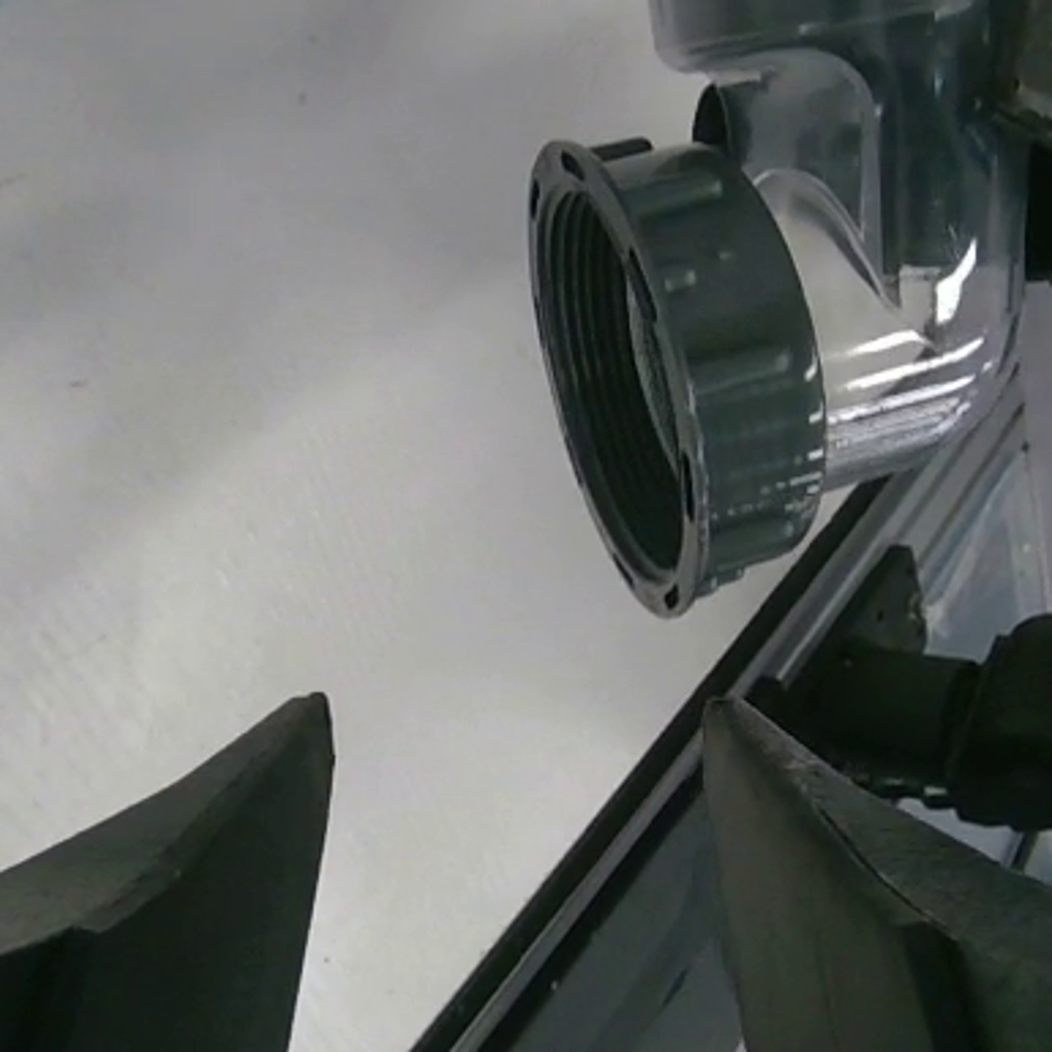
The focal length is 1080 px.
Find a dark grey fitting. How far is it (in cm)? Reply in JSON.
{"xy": [674, 320], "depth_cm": 13.5}
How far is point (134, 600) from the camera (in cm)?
25.6
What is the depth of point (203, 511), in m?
0.27
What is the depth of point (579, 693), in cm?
38.7
